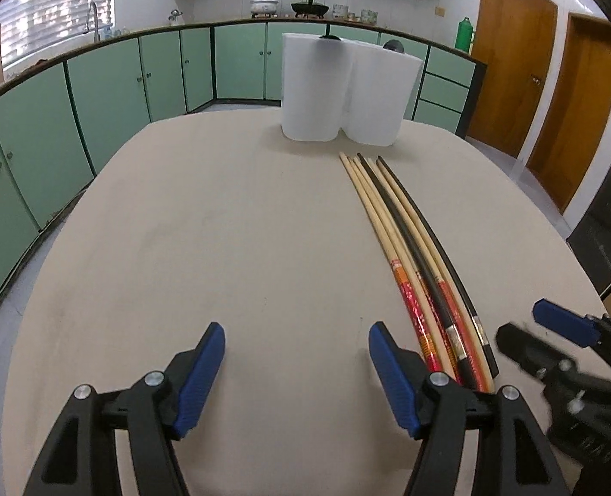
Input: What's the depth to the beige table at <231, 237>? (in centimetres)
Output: 17.4
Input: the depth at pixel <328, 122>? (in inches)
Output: 10.6
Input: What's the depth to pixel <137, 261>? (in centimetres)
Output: 15.3
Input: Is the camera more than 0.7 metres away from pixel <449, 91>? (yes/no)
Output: Yes.
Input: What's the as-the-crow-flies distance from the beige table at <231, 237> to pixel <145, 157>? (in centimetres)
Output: 18.7
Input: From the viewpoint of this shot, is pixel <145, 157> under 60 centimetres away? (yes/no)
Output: Yes.
